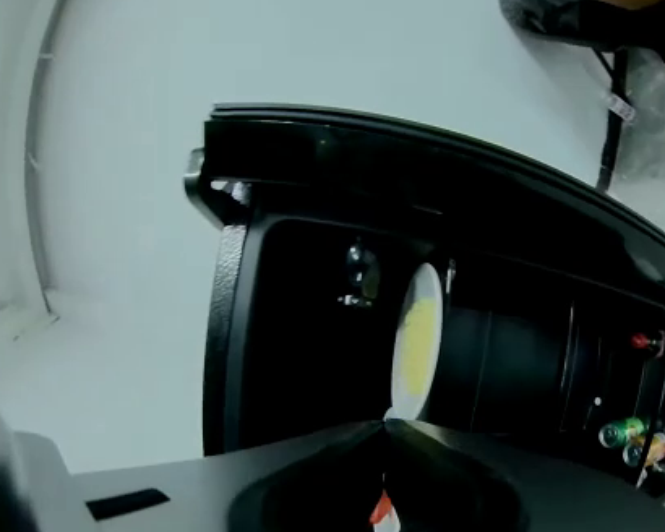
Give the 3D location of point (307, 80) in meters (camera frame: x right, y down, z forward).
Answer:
(-0.094, -0.537, 0.652)

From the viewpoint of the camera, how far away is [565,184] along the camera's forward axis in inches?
4.22

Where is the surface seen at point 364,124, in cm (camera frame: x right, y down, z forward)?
(1.4, -7.6, 12.4)

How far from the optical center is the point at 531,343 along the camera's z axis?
40.1 cm

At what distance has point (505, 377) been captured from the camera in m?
0.397

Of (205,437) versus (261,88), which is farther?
(261,88)

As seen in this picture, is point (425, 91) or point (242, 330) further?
point (425, 91)

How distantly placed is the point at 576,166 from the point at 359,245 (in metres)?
0.925

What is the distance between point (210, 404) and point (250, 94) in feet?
2.671

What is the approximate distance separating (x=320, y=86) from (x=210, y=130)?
2.204 ft

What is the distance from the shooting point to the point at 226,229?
18.4 cm

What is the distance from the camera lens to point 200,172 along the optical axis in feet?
0.487

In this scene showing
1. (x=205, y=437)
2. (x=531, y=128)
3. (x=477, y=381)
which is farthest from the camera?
(x=531, y=128)

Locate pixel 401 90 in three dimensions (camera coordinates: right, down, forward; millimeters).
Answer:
(170, -512, 622)

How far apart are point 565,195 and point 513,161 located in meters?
0.044

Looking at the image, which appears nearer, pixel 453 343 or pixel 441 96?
pixel 453 343

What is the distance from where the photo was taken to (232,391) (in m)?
0.165

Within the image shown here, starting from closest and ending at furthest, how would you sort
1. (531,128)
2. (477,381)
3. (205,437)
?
(205,437) < (477,381) < (531,128)

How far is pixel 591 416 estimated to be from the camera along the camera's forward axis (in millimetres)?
340

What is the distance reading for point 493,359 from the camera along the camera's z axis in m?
0.406

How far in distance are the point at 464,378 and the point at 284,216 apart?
453mm

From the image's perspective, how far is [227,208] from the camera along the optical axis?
0.596ft
